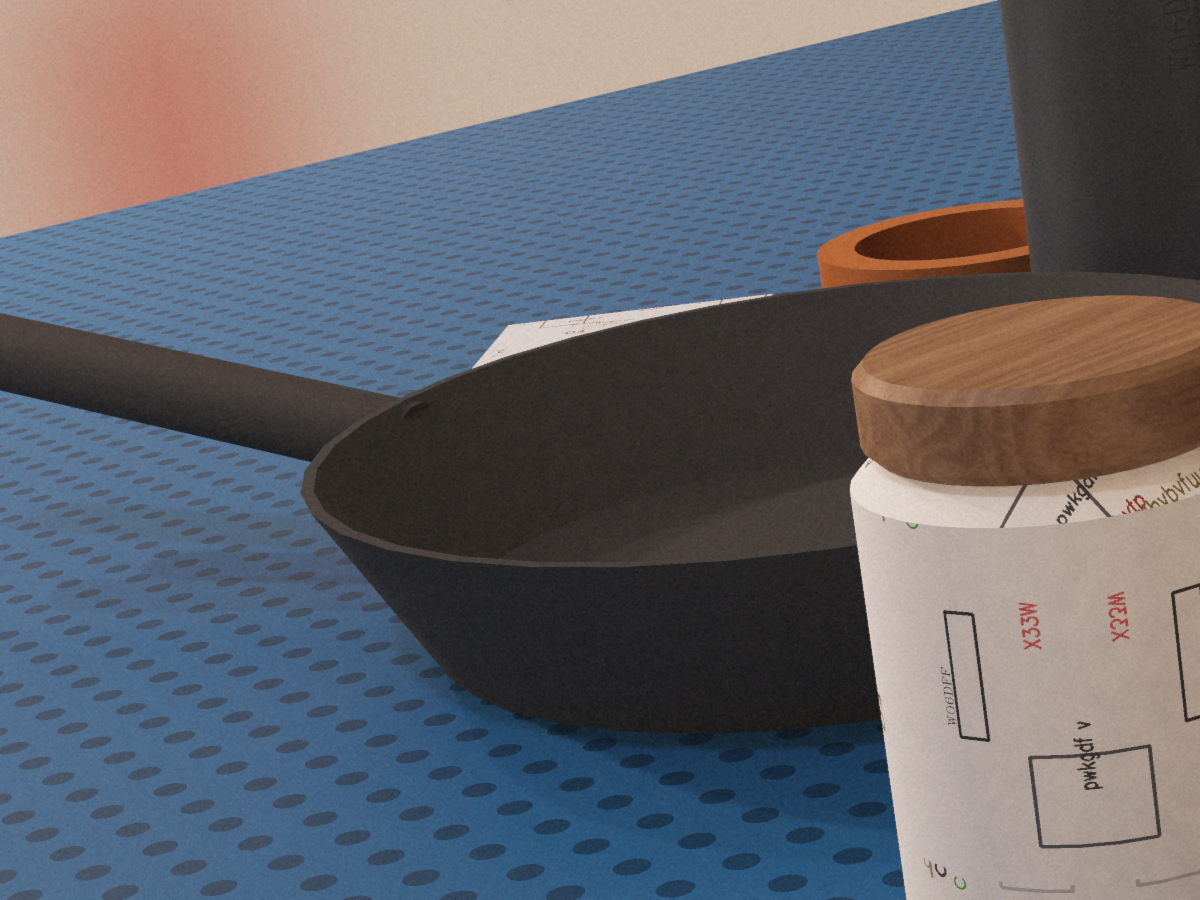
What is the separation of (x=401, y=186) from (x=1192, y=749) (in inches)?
38.72

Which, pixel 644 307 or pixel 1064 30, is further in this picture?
pixel 644 307

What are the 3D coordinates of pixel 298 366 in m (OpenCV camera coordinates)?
(-0.109, -0.030, 0.973)

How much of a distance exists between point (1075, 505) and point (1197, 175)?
374 millimetres

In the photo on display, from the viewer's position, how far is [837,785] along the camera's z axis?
518 millimetres

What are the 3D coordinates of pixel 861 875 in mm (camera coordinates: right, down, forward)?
(46, 75, 477)

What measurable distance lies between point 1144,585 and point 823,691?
0.494 ft

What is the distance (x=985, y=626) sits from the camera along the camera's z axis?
0.404 meters

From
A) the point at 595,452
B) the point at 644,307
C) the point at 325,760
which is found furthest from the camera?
the point at 644,307

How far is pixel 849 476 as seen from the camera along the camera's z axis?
2.324 feet

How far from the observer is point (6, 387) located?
0.756 meters

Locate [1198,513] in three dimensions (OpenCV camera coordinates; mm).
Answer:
(89, 9, 400)

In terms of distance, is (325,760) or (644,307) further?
(644,307)

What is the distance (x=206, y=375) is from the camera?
2.356ft

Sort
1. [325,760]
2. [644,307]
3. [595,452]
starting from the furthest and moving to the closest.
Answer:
[644,307]
[595,452]
[325,760]

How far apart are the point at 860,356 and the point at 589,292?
0.297 meters

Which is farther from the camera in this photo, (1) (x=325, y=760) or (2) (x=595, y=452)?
(2) (x=595, y=452)

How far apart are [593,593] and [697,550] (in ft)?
0.445

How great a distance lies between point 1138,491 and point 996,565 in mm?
24

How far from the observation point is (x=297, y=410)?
0.701m

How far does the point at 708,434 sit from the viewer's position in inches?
28.78

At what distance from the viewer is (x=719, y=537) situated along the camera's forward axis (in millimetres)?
674

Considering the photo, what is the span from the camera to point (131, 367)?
72.9 cm
